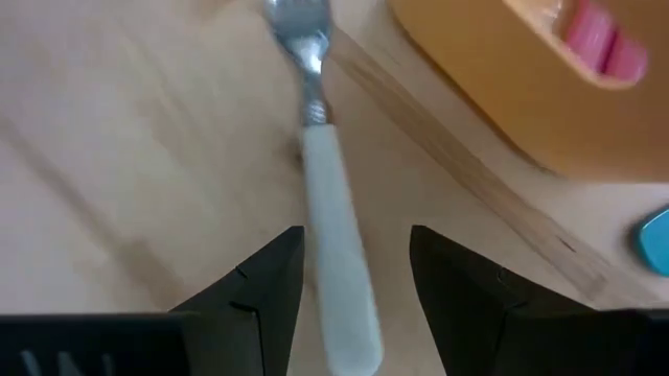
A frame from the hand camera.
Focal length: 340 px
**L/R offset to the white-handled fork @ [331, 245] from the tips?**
My estimate is 1 centimeter left.

